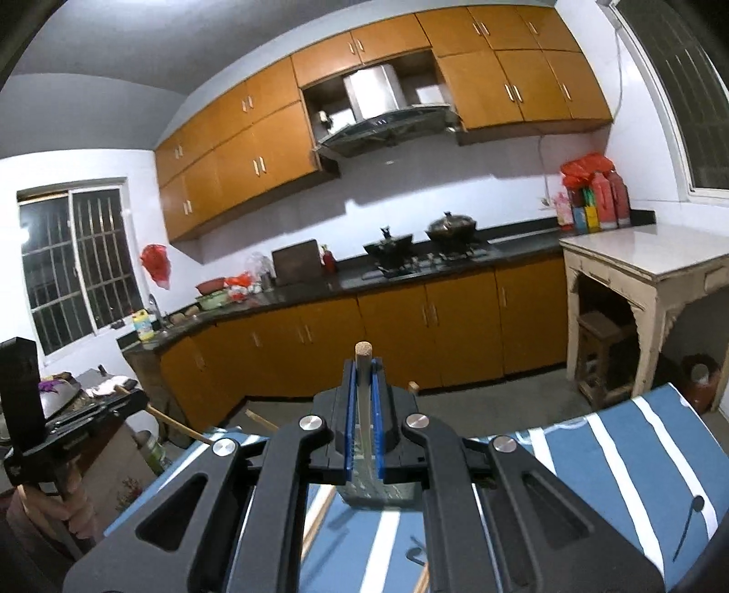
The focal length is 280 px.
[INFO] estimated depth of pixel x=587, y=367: 1.1 m
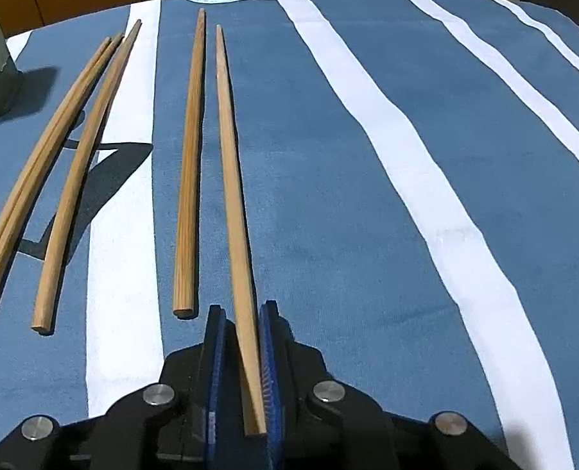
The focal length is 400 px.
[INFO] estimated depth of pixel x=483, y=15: 0.3 m
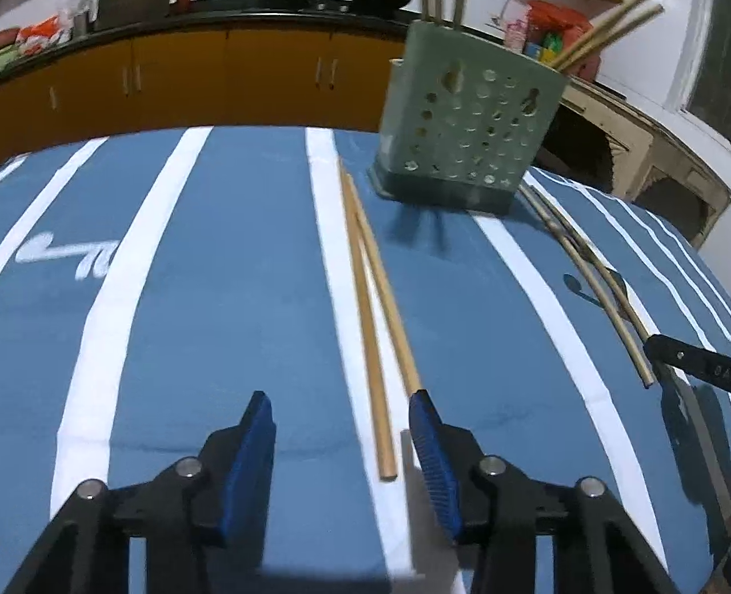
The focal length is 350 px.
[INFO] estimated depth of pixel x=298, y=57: 1.1 m
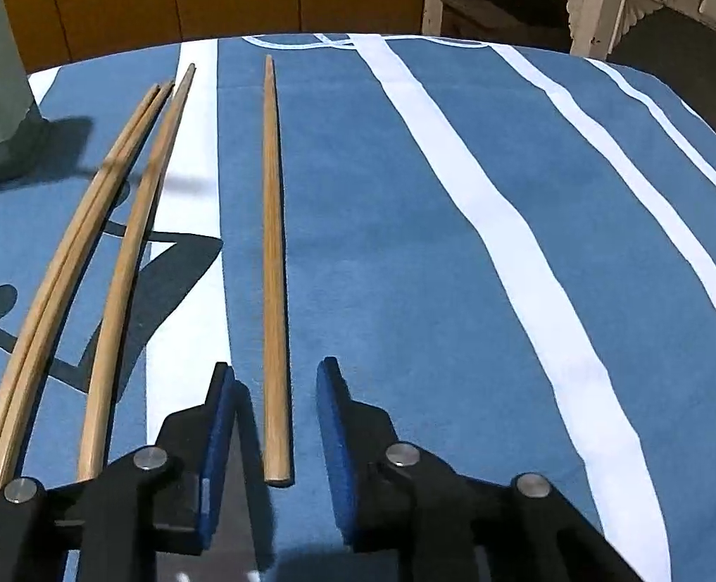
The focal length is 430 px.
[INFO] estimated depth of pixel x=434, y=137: 0.2 m
